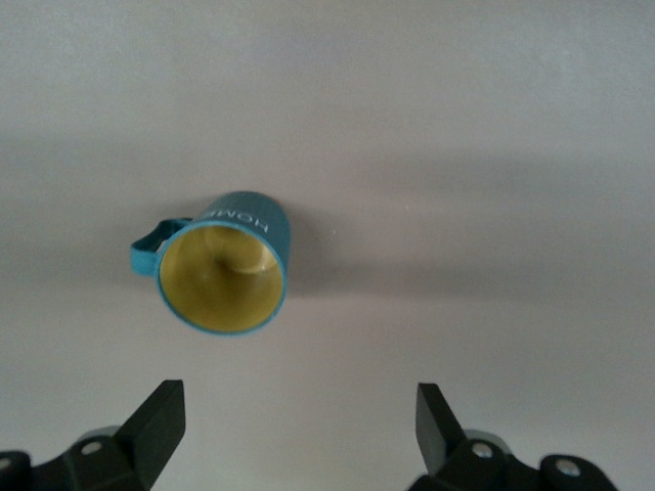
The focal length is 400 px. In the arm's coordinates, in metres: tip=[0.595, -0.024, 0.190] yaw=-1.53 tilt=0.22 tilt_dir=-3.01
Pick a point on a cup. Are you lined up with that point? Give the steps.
Cup: pixel (226, 277)
Where the gripper would land: (310, 242)
Offset right in the image: about -0.073 m
Offset up in the image: about -0.026 m
Image right, in the arm's axes = (cos(yaw), sin(yaw)) = (cos(-1.53), sin(-1.53)) = (0.041, -0.999)
Image up, in the arm's axes = (-sin(yaw), cos(yaw)) = (0.999, 0.041)
Move = offset right * image right + offset up * image up = -0.073 * (0.041, -0.999) + (-0.026) * (0.999, 0.041) = (-0.029, 0.072) m
Target = tip + move = (0.595, -0.024) + (-0.029, 0.072) = (0.566, 0.048) m
Distance to move = sqrt((-0.029)^2 + 0.072^2) = 0.078 m
Lined up (within 0.02 m)? 0.078 >= 0.02, so no
